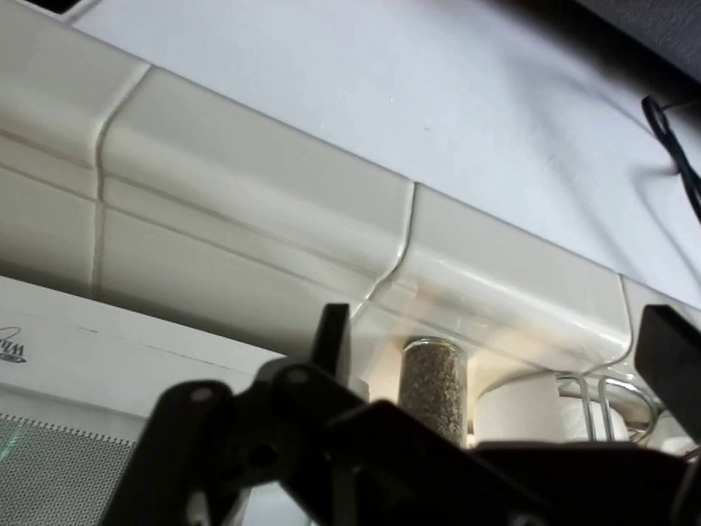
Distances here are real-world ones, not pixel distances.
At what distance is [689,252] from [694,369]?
0.315 meters

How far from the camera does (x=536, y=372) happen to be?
0.347 meters

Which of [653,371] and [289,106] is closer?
[653,371]

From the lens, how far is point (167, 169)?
0.857 feet

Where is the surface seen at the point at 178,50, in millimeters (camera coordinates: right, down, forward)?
(-94, -116, 303)

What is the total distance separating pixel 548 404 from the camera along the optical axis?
33.6 centimetres

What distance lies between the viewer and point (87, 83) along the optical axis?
0.260 meters

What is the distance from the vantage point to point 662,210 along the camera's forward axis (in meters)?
0.407

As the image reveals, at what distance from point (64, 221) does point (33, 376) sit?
3.23 inches

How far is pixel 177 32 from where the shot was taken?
0.313 m

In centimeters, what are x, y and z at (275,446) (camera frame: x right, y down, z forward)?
(-1.6, 3.9, 11.6)

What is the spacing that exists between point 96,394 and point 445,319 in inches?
7.64

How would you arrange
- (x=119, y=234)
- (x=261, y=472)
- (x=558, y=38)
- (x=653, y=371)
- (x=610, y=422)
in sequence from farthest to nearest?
1. (x=558, y=38)
2. (x=610, y=422)
3. (x=119, y=234)
4. (x=653, y=371)
5. (x=261, y=472)

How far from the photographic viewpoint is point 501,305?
300 mm

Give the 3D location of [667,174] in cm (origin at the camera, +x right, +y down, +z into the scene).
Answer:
(27.5, -7.6, 44.5)

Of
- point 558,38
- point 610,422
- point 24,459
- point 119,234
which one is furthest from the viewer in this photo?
point 558,38

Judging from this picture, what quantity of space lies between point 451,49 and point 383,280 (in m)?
0.228

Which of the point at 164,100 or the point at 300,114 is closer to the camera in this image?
the point at 164,100

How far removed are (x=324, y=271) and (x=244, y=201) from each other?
5.9 cm

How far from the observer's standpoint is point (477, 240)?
0.990ft

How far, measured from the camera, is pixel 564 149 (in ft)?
1.318

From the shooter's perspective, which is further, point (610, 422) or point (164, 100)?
point (610, 422)

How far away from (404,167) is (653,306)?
0.191 metres
